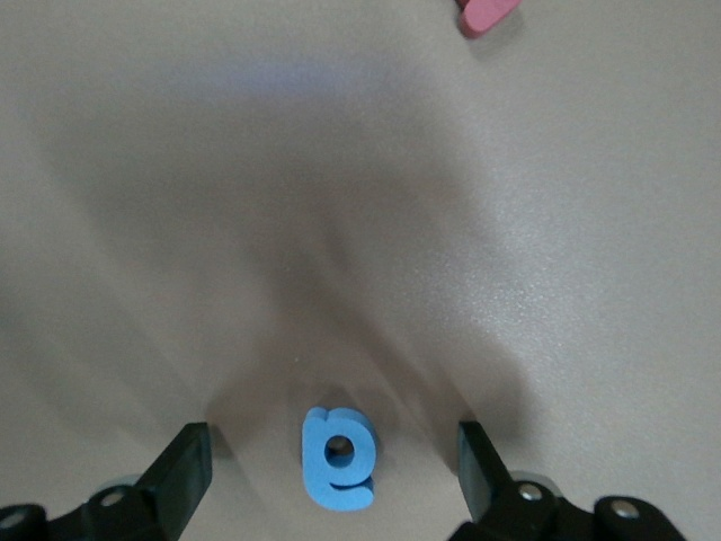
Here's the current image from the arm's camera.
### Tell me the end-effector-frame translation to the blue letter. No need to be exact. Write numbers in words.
Zero centimetres to the right; zero centimetres down; three centimetres back

